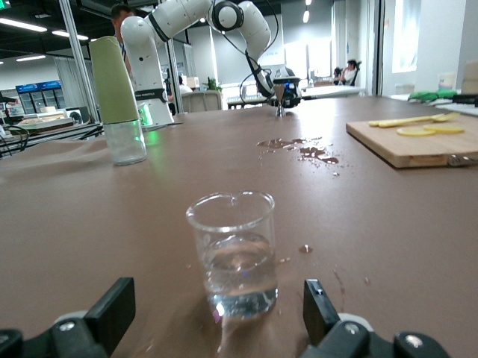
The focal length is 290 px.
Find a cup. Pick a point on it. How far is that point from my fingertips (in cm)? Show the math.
Where the fingertips would meet: at (221, 285), depth ≈ 16.4 cm
Cup: at (222, 220), depth ≈ 19.1 cm
Ahead = object depth - fingertip depth = 19.1 - 16.4 = 2.7 cm
Right of the fingertips ≈ -0.1 cm
Down from the fingertips ≈ -3.3 cm
Distance = √(ahead² + right² + down²) = √(2.7² + (-0.1)² + (-3.3)²) = 4.3 cm
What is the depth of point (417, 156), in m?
0.364
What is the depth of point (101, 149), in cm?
75.6
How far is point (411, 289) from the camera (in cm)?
16.7
